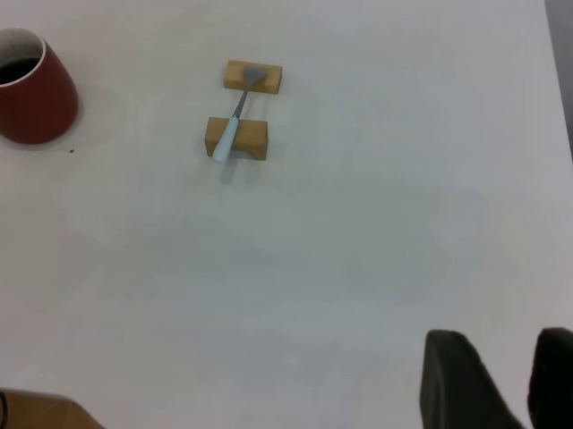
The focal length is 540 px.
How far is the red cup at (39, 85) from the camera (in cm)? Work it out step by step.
Physical size ~ 10.1 cm
Opposite edges: (39, 36), (39, 143)
Size in the image = 143 - 36 = 107 px
Depth = focal length * physical size / size in the image = 540 * 10.1 / 107 = 51.0 cm
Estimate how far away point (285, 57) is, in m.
0.612
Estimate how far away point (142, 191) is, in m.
0.526
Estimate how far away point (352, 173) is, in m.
0.543
